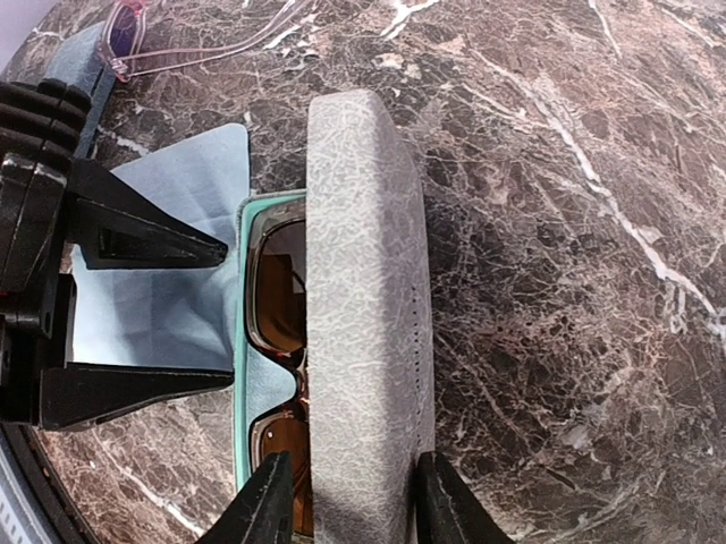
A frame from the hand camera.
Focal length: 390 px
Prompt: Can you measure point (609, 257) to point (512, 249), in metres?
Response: They're about 0.046 metres apart.

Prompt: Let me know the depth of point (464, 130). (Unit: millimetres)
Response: Around 169 millimetres.

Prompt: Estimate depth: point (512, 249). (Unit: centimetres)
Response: It's roughly 15.4 centimetres from the lens.

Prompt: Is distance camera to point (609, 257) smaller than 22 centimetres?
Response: yes

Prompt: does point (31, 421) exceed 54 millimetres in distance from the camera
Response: yes

